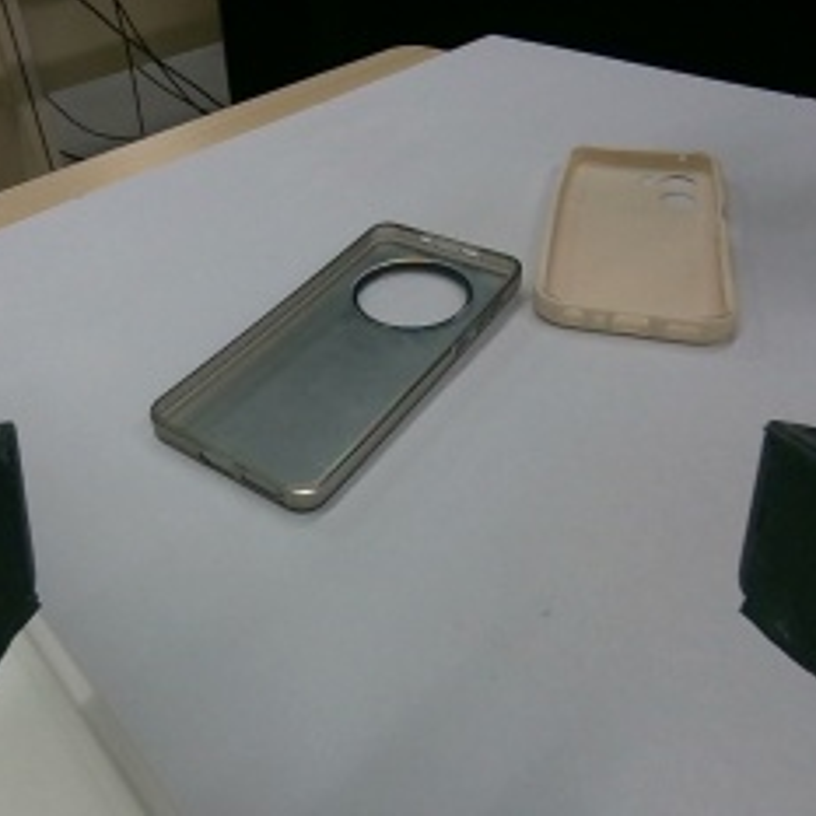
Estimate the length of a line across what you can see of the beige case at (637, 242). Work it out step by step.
True span ≈ 8.6 cm
Edges: (547, 231), (728, 253)
Span in pixels = sqrt((728 - 547)^2 + (253 - 231)^2) = 182 px
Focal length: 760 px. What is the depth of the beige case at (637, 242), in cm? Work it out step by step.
Distance = focal length * true span / span in pixels = 760 * 8.6 / 182 = 35.9 cm
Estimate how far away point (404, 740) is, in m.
0.195
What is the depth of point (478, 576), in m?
0.233
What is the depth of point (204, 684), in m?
0.210
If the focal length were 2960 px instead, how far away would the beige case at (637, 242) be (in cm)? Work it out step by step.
Distance = focal length * true span / span in pixels = 2960 * 8.6 / 182 = 139.9 cm
